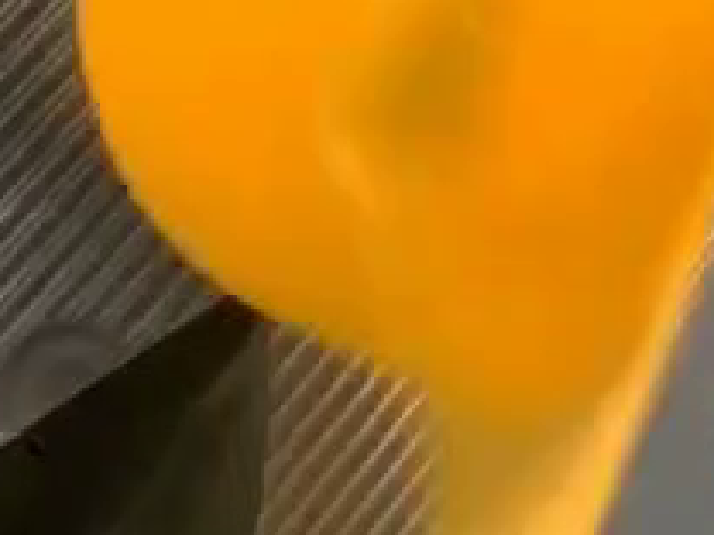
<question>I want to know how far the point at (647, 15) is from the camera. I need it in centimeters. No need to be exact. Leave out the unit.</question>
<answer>11</answer>
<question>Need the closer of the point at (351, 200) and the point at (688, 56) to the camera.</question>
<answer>point at (351, 200)</answer>
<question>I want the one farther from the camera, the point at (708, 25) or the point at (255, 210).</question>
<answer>point at (708, 25)</answer>
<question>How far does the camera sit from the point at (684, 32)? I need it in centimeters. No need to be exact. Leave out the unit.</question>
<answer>11</answer>
